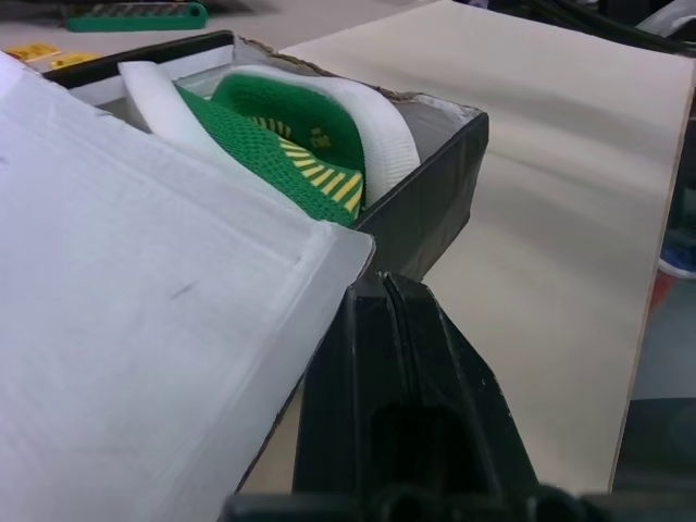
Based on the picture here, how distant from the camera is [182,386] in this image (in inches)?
3.48

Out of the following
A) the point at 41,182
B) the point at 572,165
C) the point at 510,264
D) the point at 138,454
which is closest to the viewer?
the point at 138,454

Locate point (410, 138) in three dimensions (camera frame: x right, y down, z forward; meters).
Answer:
(0.028, -0.055, 0.189)

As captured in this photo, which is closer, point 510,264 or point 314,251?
point 314,251

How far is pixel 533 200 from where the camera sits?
0.928 ft

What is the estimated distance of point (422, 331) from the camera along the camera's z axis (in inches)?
2.73

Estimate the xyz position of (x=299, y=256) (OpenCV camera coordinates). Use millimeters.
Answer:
(-11, -2, 98)

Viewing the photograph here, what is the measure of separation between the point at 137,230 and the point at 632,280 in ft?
0.812

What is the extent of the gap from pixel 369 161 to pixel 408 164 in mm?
17

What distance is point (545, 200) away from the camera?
0.284 m

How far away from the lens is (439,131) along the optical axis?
0.209 m

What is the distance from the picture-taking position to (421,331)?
0.069 metres

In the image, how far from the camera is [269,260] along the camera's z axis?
100mm

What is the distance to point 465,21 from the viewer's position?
584mm

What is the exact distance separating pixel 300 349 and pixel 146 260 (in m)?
0.049

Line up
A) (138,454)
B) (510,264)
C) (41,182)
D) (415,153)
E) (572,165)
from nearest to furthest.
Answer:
1. (138,454)
2. (41,182)
3. (415,153)
4. (510,264)
5. (572,165)

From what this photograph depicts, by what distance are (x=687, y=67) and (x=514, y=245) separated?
1.550ft

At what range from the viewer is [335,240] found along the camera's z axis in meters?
0.099

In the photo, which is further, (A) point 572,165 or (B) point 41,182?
(A) point 572,165

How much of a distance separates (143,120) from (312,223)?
104 millimetres

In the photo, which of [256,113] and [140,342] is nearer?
[140,342]

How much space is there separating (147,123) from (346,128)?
0.268 ft

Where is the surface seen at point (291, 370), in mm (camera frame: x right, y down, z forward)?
(-11, 21, 85)
